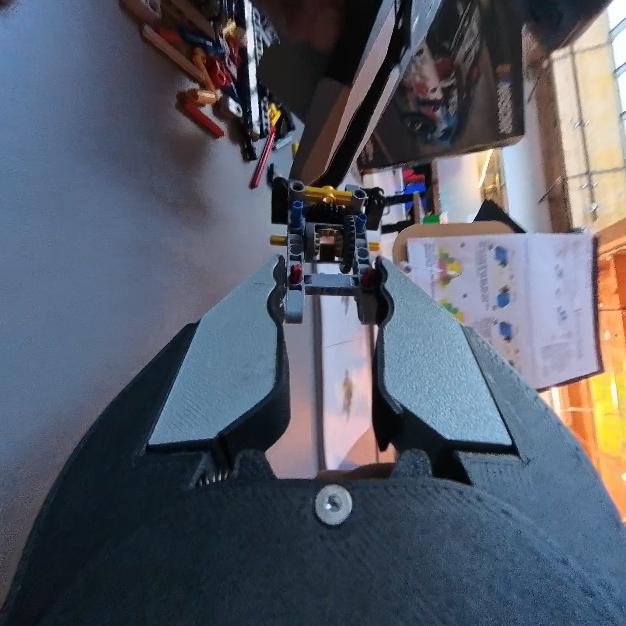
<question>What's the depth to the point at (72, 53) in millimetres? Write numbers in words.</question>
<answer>one hundred eighteen millimetres</answer>
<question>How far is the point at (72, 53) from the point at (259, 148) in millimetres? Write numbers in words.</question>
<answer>one hundred thirty-five millimetres</answer>
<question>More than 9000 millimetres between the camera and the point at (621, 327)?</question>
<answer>no</answer>
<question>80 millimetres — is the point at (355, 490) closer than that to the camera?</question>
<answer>yes</answer>
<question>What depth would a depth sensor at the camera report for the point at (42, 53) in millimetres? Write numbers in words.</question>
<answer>one hundred ten millimetres</answer>
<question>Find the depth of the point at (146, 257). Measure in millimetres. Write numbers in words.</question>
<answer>one hundred forty-seven millimetres</answer>
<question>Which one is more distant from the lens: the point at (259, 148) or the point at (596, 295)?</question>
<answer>the point at (596, 295)</answer>
